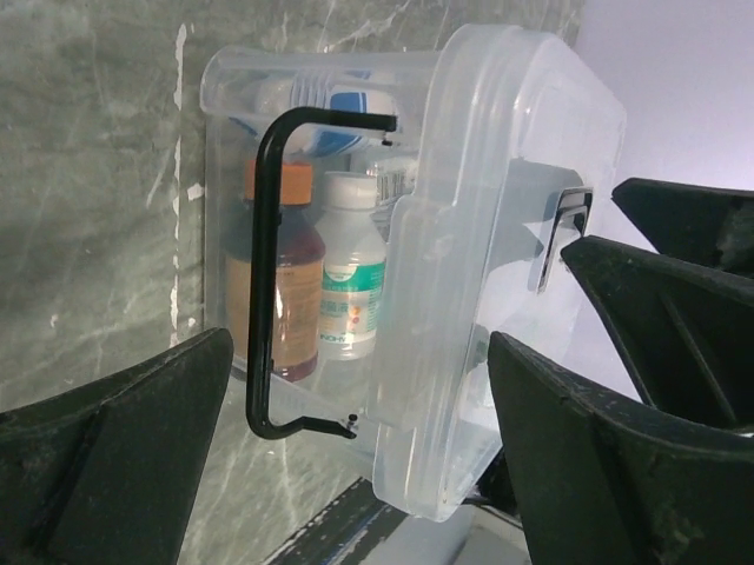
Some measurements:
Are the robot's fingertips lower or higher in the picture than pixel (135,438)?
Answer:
higher
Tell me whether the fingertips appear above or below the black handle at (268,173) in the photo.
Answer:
below
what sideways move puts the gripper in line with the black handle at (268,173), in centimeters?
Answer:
left: 3.2 cm
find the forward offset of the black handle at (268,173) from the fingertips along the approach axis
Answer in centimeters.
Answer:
about 2.6 cm
